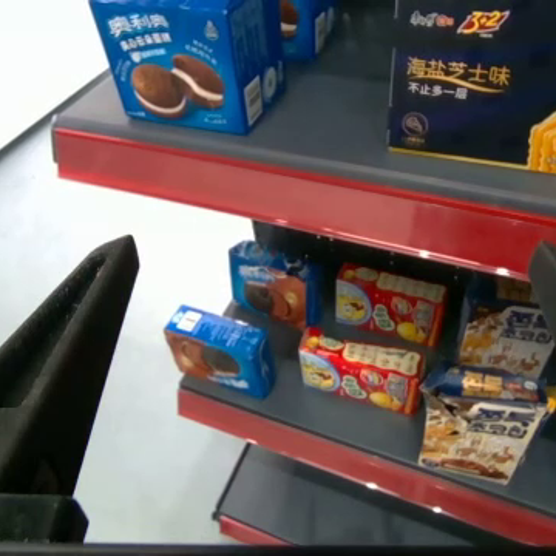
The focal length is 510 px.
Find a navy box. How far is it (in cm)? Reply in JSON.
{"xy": [192, 48], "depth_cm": 32.6}
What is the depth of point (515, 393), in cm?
48.6
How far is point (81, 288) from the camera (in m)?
0.107
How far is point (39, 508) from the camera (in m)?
0.064
